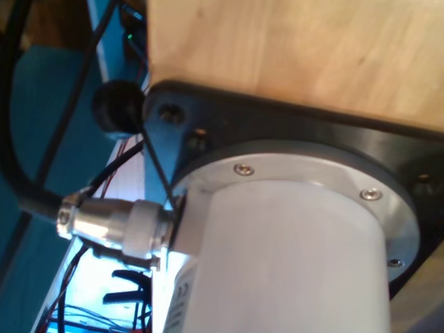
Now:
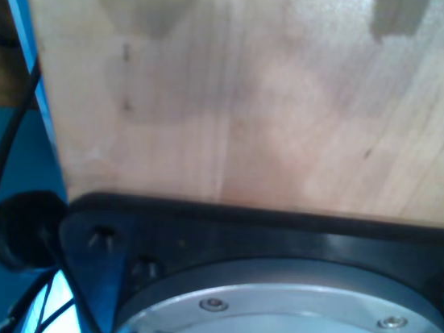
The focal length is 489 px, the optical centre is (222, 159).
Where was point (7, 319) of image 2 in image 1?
[88, 187]
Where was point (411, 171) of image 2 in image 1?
[391, 77]
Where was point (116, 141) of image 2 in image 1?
[188, 40]
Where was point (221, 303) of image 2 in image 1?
[249, 169]
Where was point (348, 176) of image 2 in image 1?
[347, 78]
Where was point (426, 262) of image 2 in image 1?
[400, 151]
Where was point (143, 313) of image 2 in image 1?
[194, 172]
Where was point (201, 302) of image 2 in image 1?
[235, 167]
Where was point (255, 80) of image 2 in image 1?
[287, 0]
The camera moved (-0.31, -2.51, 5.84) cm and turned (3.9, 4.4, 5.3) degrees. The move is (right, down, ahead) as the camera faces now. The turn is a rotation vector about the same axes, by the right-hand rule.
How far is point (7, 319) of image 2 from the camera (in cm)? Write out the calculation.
In image 1: (88, 187)
Lens distortion: small
Corrected for the turn = (88, 187) rotated by (-3.9, -4.4, -5.3) degrees = (50, 236)
Disparity in y = 236 - 319 = -83 px
Pixels from centre = 236 - 159 = 77 px
Depth = (focal length * move down - pixels from centre * move ahead) / disparity = (489 * (-2.51) - 77 * 5.84) / (-83) = (-1227.39 - 449.68) / (-83) = -1677.07 / (-83) = 20.2 cm
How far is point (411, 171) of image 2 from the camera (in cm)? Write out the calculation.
In image 1: (391, 77)
Lens distortion: small
Corrected for the turn = (391, 77) rotated by (-3.9, -4.4, -5.3) degrees = (342, 99)
Disparity in y = 99 - 171 = -72 px
Pixels from centre = 99 - 159 = -60 px
Depth = (focal length * move down - pixels from centre * move ahead) / disparity = (489 * (-2.51) - (-60) * 5.84) / (-72) = (-1227.39 - (-350.4)) / (-72) = -876.99 / (-72) = 12.2 cm
